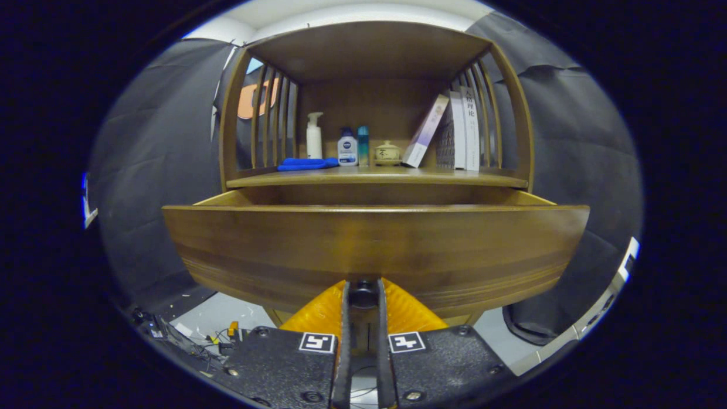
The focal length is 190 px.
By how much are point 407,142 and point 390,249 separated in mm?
536

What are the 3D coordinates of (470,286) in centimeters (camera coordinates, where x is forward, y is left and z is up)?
(13.6, -9.5, -8.2)

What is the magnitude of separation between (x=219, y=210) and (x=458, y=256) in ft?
0.692

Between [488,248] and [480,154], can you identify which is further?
[480,154]

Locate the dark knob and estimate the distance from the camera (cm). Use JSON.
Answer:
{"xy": [363, 295], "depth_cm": 12.0}

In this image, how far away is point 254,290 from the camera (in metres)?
0.157

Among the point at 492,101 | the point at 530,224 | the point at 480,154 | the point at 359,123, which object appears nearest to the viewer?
the point at 530,224

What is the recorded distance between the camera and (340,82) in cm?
53.3

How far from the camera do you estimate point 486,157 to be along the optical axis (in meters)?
0.372

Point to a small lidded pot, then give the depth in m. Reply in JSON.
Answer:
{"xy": [388, 151], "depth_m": 0.519}

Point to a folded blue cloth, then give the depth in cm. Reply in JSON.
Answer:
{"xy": [305, 164], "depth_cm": 47.7}

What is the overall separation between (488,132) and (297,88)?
2.007 feet

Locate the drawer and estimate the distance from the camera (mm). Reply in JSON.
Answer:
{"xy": [372, 246], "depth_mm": 134}

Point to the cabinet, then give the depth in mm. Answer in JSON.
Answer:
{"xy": [233, 130], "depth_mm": 286}

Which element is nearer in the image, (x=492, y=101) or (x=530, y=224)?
(x=530, y=224)

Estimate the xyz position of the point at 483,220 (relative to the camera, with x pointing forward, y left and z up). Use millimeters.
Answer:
(122, -89, -12)

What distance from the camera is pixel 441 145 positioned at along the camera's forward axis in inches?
20.21

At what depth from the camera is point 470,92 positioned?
36.6 cm

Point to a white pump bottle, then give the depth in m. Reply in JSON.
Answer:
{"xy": [315, 135], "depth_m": 0.523}

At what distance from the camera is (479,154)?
0.406 meters

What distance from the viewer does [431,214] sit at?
0.125 metres

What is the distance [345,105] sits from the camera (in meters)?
0.559

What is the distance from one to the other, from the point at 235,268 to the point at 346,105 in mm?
612
